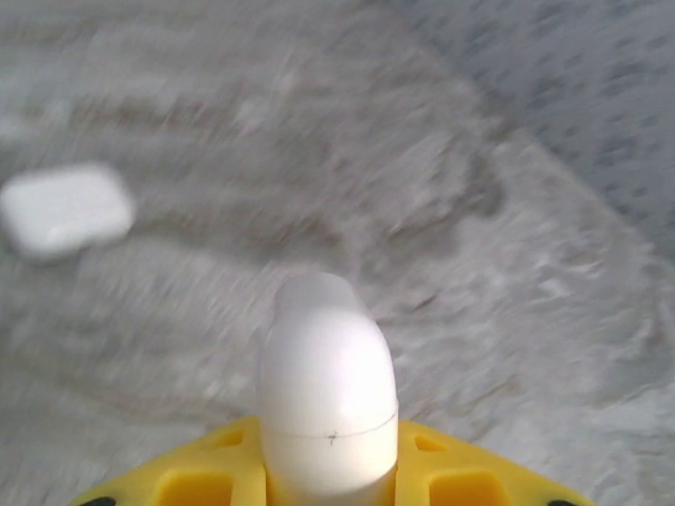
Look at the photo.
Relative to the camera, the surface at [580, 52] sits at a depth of 24.7 inches.
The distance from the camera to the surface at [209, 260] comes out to 11.0 inches.
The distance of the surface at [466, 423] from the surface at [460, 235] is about 6.7 inches.
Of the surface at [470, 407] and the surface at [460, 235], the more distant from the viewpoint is the surface at [460, 235].
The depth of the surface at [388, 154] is 17.4 inches.
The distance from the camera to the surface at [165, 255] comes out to 10.6 inches.
